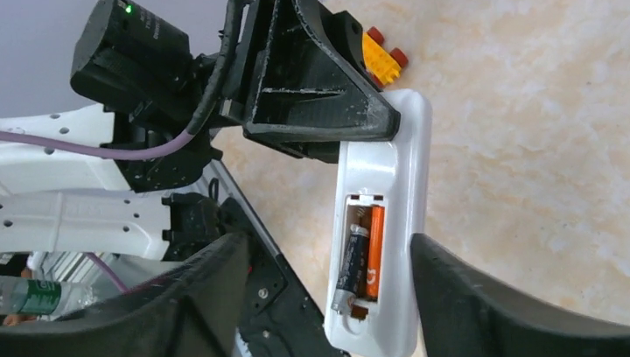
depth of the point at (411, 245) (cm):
14
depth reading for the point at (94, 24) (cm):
24
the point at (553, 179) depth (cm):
37
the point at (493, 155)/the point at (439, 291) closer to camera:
point at (439, 291)
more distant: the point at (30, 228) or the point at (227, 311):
point at (30, 228)
